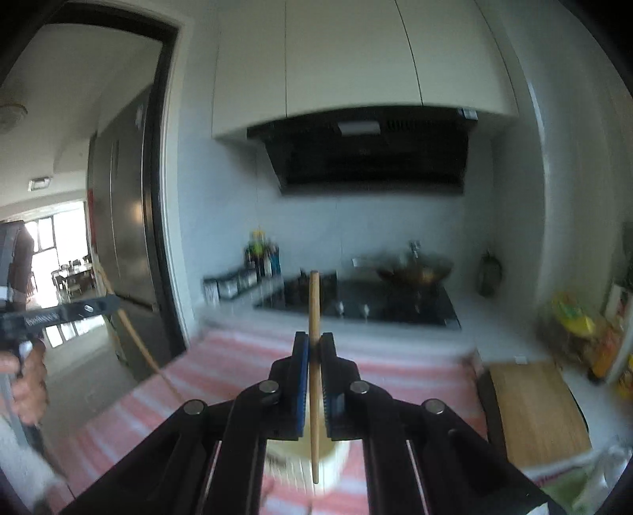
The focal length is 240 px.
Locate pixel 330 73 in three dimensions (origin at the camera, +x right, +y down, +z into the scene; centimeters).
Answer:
(6.6, -74.1, 67.1)

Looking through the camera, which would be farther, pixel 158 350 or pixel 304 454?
pixel 158 350

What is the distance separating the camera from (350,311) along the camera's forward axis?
0.847 meters

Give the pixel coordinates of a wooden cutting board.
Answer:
(534, 412)

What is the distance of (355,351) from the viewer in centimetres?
66.9

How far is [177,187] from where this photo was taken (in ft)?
2.558

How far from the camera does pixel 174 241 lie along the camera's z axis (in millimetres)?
808

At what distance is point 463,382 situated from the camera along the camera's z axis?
490 mm

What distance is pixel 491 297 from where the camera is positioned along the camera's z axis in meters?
0.868

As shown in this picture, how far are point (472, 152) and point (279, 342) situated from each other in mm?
1187

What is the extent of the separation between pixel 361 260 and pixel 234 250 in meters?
0.640

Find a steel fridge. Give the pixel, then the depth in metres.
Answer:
(126,238), 0.930 metres

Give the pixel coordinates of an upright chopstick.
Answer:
(314, 305)

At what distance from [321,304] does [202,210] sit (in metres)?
0.629

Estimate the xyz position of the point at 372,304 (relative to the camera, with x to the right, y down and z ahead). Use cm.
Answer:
(22.6, 11.6, 89.7)

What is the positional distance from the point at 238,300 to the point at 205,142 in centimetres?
71.6

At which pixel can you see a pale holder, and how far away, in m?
(300, 456), 0.260 m

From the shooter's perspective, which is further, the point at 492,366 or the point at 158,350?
the point at 158,350

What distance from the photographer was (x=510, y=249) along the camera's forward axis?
0.733 m

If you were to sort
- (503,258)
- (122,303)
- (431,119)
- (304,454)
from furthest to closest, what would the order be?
(122,303), (503,258), (431,119), (304,454)

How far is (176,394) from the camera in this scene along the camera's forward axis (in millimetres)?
500
